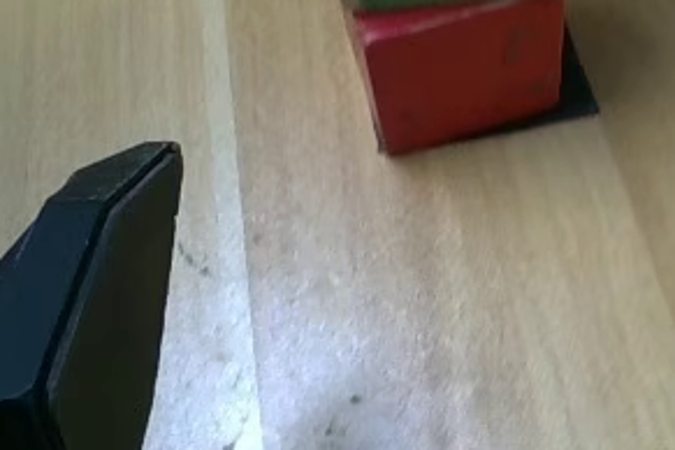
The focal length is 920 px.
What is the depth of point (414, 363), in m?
0.174
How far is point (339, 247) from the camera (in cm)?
19.0
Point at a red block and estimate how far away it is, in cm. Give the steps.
Pixel: (453, 70)
Edge pixels: (367, 84), (560, 54)
Span in pixels = √((560 - 367)² + (84 - 54)²) = 195 px
Physical span ≈ 4.0 cm
Distance from the camera = focal length × physical span / span in pixels = 920 × 4.0 / 195 = 18.9 cm
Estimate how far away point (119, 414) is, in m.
0.099
